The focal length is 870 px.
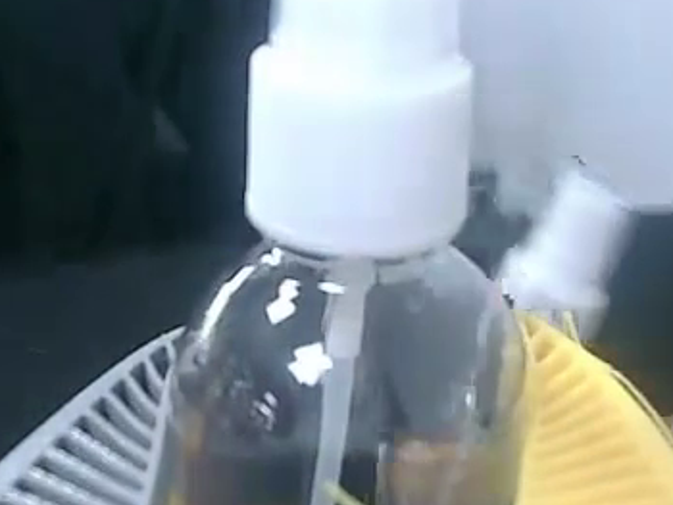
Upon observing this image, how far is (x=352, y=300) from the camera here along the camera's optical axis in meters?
0.091

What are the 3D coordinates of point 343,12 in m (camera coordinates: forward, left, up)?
(0.080, -0.001, 0.022)

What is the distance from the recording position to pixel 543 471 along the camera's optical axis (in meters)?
0.098

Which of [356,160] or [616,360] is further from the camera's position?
[616,360]

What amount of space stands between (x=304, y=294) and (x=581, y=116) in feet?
4.557

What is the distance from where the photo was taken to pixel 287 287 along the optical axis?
9.4 centimetres

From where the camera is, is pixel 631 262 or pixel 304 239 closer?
pixel 304 239

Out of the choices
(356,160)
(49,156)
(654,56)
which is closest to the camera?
(356,160)

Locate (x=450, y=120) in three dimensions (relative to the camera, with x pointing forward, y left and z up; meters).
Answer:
(0.086, -0.011, 0.013)

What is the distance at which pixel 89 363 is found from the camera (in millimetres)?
378

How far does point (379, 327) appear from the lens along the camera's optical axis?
91 mm

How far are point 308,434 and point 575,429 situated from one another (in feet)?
0.105

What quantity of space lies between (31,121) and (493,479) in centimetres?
55.0

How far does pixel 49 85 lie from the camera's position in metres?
0.581

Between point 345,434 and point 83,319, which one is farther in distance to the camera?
point 83,319

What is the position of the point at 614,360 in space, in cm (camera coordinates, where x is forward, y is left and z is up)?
(39.3, -12.3, -4.7)

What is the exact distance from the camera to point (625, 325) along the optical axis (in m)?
0.416

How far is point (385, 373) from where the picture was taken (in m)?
0.090

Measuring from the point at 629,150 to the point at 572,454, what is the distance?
1.280 m

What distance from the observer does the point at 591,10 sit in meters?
1.334

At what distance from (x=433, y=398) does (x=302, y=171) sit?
27 mm

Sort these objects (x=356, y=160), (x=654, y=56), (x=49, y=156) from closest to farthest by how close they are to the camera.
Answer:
(x=356, y=160), (x=49, y=156), (x=654, y=56)
